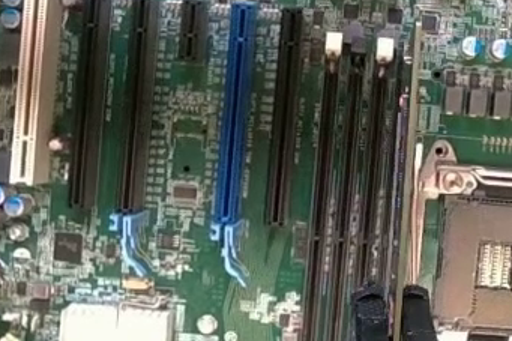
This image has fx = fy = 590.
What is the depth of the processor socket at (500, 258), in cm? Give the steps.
Real size ≈ 7.4 cm
Edges: (493, 338), (509, 167)
Size in the image = √((509 - 493)² + (338 - 167)²) = 172 px
Depth = focal length · real size / size in the image = 590 · 7.4 / 172 = 25.4 cm
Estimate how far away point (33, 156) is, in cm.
23.4
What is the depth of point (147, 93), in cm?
24.5
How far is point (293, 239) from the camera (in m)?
0.253
